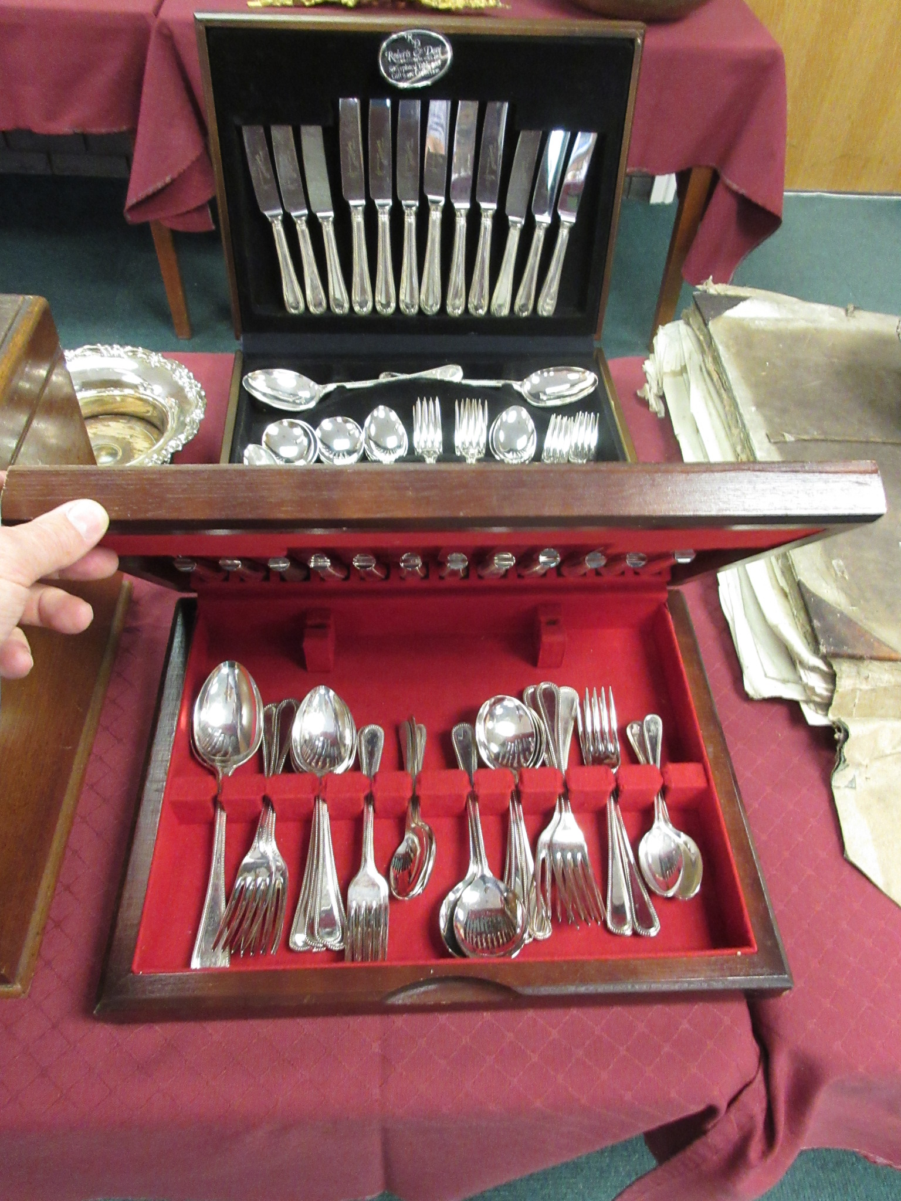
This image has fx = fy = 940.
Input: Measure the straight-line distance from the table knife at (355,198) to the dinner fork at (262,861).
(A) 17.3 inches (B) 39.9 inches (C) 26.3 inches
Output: C
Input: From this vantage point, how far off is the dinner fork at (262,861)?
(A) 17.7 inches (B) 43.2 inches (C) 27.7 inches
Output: C
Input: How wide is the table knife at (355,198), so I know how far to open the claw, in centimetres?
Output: 2.0 centimetres
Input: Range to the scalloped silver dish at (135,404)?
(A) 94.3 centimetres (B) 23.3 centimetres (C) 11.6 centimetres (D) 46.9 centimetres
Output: A
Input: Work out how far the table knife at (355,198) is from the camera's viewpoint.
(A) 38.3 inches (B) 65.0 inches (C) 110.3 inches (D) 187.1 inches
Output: A
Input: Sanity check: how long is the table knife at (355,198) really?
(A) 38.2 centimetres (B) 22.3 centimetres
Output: B
